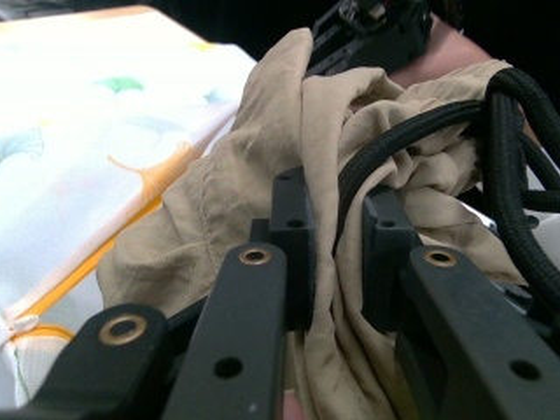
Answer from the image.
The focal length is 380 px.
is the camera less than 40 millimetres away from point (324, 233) No
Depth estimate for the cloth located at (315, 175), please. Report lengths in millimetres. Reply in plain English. I'd say 96 millimetres.
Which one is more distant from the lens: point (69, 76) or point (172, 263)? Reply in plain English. Point (69, 76) is deeper.
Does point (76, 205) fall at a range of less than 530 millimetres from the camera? Yes
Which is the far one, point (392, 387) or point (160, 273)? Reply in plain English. Farther: point (160, 273)
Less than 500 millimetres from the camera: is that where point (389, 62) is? Yes
